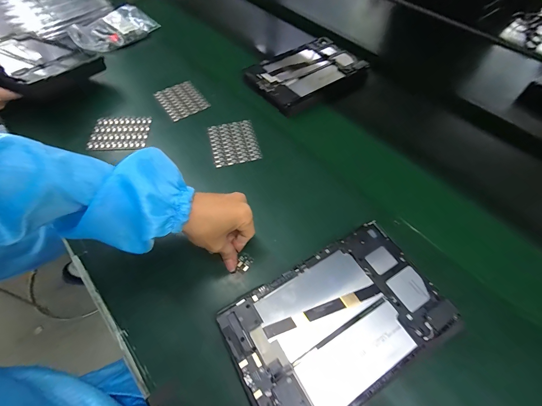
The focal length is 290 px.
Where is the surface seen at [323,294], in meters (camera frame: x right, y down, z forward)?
(0.063, 0.109, 0.342)

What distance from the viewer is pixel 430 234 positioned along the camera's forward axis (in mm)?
448

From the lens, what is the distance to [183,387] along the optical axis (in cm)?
31.0

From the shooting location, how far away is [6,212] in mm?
257

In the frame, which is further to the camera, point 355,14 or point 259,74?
point 355,14

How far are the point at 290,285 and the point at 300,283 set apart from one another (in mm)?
12

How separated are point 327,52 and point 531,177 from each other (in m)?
0.567

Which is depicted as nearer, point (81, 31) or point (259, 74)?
point (259, 74)

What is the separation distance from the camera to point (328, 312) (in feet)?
1.089

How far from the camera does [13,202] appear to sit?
257 mm

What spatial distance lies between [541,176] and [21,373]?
0.992m

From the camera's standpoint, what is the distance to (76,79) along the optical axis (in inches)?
20.77

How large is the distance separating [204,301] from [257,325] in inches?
3.46

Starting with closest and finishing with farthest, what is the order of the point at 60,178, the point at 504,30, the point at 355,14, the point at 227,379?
the point at 60,178 < the point at 227,379 < the point at 504,30 < the point at 355,14

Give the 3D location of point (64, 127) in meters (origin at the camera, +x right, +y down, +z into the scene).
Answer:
(-0.406, -0.148, 0.561)

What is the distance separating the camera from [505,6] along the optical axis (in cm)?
76.3

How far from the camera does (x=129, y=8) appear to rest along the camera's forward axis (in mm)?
711

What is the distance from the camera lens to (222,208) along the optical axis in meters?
0.331

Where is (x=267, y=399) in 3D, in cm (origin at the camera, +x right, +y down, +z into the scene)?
(-0.3, 19.7, 28.6)

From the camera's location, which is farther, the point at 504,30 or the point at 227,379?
the point at 504,30

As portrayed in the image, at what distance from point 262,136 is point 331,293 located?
31.0cm

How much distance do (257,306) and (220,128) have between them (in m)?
0.328

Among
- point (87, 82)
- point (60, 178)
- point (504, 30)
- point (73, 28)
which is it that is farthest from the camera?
point (504, 30)
